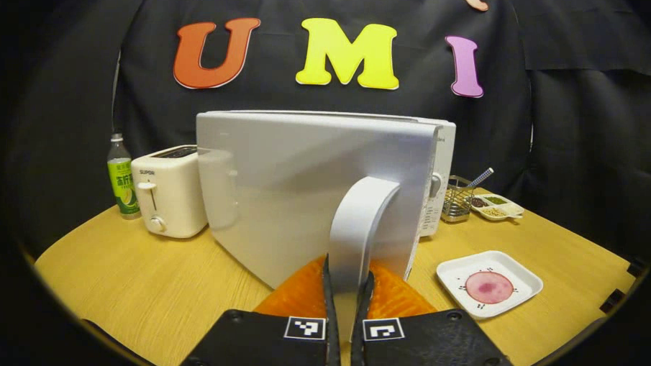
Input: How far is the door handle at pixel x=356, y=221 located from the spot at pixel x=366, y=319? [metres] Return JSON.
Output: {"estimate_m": 0.054}
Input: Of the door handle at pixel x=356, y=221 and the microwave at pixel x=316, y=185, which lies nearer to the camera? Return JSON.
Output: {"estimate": "door handle"}
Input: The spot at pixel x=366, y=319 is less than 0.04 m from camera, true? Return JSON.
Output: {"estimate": false}
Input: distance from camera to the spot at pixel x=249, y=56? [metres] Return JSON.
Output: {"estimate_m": 0.602}
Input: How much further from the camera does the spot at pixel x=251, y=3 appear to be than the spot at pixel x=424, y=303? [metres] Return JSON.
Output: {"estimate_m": 0.454}
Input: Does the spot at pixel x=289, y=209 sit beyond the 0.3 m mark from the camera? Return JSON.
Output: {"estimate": false}
